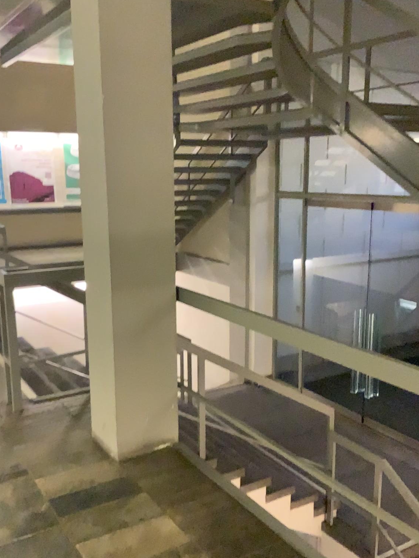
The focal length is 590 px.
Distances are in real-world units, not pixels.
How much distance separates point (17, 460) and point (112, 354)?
754 mm

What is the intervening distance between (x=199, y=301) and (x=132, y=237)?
1.53ft

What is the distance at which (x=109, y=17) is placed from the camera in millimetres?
2784

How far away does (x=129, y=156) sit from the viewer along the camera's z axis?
9.59 ft

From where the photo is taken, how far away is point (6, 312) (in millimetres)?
3784

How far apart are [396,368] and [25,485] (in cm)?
189

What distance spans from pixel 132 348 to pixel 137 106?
1219 mm

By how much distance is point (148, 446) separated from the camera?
10.5 ft

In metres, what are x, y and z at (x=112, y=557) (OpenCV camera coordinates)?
(-0.38, 1.10, 2.32)

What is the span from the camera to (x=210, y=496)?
108 inches

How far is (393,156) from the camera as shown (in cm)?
457

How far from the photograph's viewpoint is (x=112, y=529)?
250cm

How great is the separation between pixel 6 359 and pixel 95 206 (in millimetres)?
1448

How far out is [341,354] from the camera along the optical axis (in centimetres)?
215

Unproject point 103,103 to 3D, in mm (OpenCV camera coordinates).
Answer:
(-513, -854, 2891)

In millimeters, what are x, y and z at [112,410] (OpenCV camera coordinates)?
(-511, 691, 3111)

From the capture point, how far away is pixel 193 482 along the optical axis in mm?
2880

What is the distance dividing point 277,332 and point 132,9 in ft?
5.38
